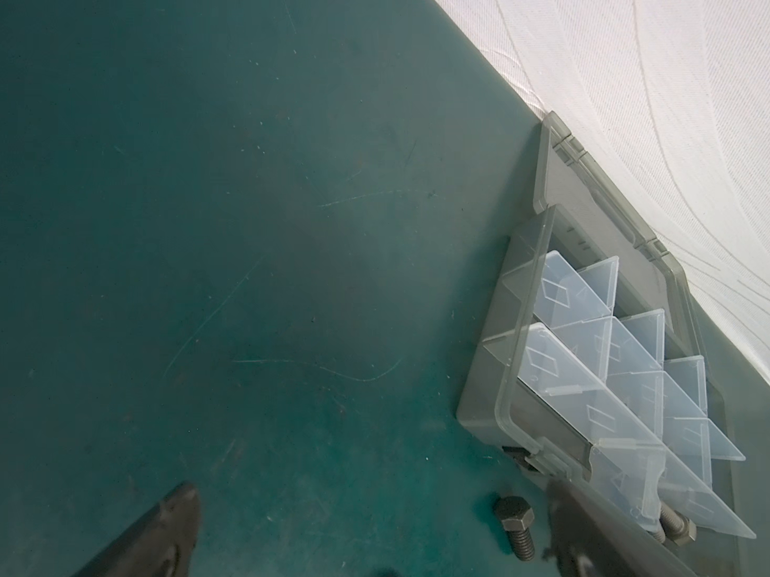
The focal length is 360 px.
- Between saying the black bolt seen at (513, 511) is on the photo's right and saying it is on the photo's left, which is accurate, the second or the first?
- the first
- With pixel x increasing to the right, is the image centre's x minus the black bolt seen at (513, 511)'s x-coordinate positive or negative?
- negative
